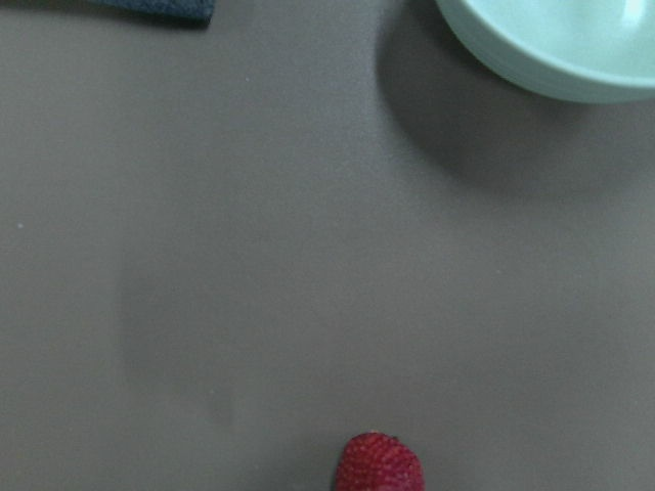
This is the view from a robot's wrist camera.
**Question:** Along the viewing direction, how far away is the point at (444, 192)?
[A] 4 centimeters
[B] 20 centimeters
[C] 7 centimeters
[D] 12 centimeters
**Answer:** B

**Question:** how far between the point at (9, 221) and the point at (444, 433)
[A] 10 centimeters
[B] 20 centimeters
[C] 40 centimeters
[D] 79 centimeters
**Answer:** B

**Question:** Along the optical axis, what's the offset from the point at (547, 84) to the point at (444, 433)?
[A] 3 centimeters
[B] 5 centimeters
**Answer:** A

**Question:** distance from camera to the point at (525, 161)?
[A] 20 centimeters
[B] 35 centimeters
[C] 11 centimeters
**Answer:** A

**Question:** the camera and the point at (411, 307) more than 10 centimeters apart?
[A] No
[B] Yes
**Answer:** B

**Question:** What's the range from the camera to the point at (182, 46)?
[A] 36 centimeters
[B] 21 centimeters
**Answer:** B

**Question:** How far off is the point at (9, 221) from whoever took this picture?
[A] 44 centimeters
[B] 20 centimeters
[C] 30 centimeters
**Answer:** B

